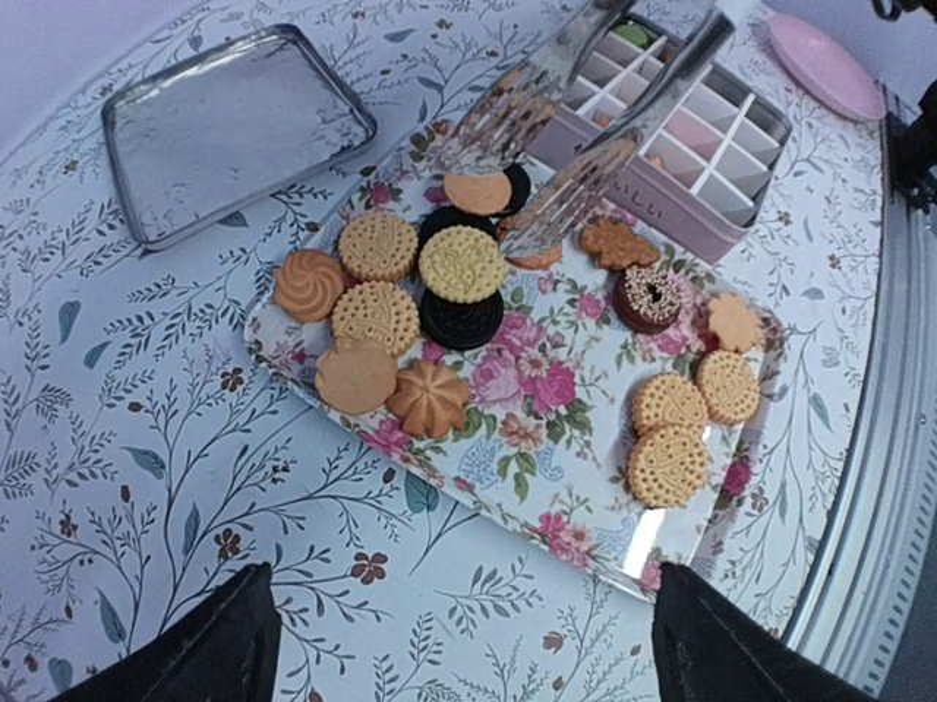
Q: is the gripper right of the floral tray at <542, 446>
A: no
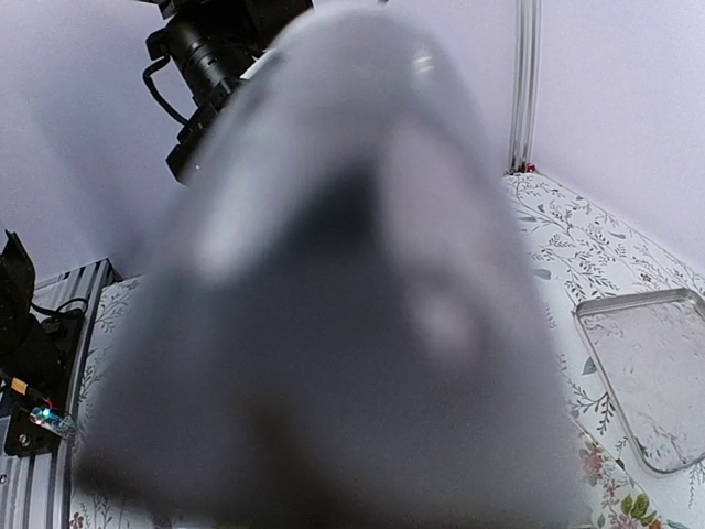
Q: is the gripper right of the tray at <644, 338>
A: no
